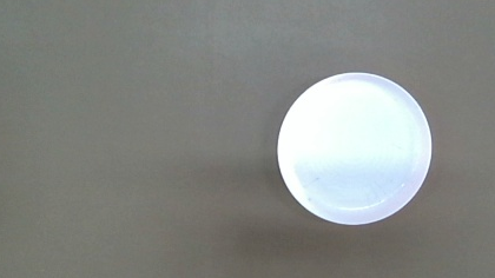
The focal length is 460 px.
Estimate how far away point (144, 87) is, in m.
0.553
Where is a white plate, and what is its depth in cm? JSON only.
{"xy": [354, 144], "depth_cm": 55.9}
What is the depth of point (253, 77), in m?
0.551
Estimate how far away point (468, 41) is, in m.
0.544
